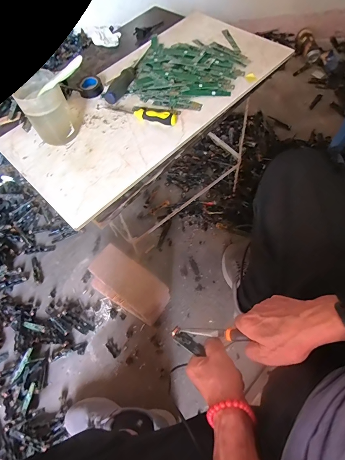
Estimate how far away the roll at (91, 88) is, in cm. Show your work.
Opposite edges: (79, 87), (103, 87)
Real size parallel to the image plane ≈ 5.3 cm
Apparent size = 103 − 79 = 24 px
Focal length ≈ 280 px
Depth = focal length × real size ÷ apparent size = 280 × 5.3 ÷ 24 = 61.8 cm
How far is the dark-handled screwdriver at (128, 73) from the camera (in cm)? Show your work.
Opposite edges: (150, 44), (114, 104)
Real size parallel to the image plane ≈ 15.4 cm
Apparent size = √((150 − 114)² + (104 − 44)²) = 70 px
Depth = focal length × real size ÷ apparent size = 280 × 15.4 ÷ 70 = 61.6 cm
